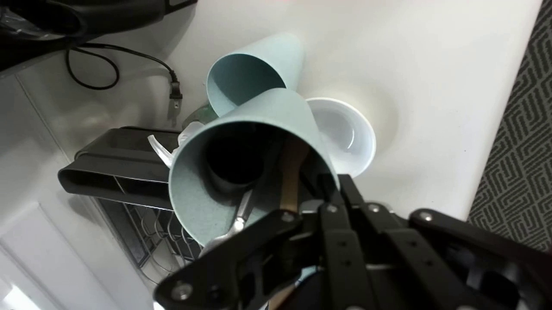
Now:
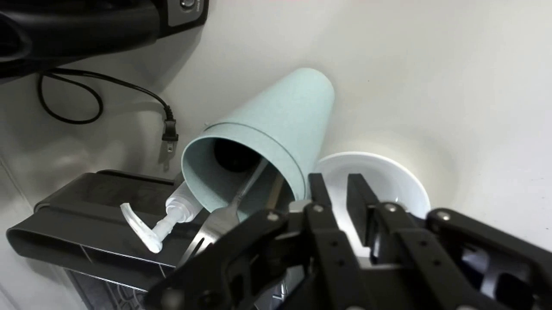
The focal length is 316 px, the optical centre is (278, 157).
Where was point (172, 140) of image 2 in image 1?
[177, 98]
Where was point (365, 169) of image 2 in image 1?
[329, 112]
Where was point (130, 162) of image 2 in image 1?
[145, 120]
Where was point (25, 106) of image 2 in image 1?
[57, 76]
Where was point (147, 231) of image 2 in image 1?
[167, 154]
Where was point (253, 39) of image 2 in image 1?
[236, 12]
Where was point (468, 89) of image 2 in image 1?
[398, 44]
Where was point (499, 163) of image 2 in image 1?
[426, 101]
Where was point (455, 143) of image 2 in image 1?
[393, 87]
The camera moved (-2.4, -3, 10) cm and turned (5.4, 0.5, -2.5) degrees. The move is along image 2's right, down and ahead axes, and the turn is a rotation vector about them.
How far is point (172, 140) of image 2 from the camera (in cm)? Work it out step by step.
In image 1: (177, 98)
Lens distortion: small
Without the rotation = (177, 98) rotated by (-5.4, -0.5, 2.5) degrees = (177, 124)
Disparity in y = 124 − 140 = -16 px
Pixels from centre = 124 − 157 = -33 px
Depth = (focal length × move down − pixels from centre × move ahead) ÷ disparity = (316 × (-3) − (-33) × 10) ÷ (-16) = (-948 − (-330)) ÷ (-16) = -618 ÷ (-16) = 38.6 cm
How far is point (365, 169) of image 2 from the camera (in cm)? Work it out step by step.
In image 1: (329, 112)
Lens distortion: small
Without the rotation = (329, 112) rotated by (-5.4, -0.5, 2.5) degrees = (327, 144)
Disparity in x = 327 − 365 = -38 px
Pixels from centre = 327 − 278 = 49 px
Depth = (focal length × move right − pixels from centre × move ahead) ÷ disparity = (316 × (-2.4) − 49 × 10) ÷ (-38) = (-758.4 − 490) ÷ (-38) = -1248.4 ÷ (-38) = 32.9 cm
